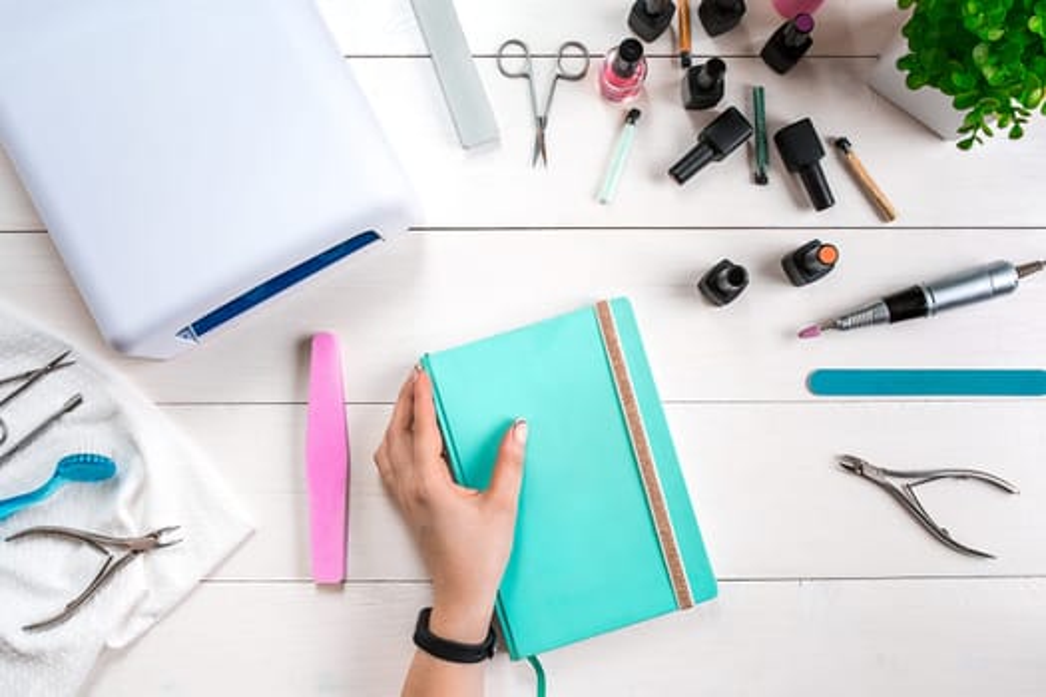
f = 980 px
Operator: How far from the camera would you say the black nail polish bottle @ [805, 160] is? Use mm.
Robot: 680
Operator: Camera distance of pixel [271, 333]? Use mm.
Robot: 687
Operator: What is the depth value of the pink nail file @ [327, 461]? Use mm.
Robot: 677
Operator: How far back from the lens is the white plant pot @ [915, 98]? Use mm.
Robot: 687
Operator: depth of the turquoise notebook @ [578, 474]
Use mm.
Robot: 667
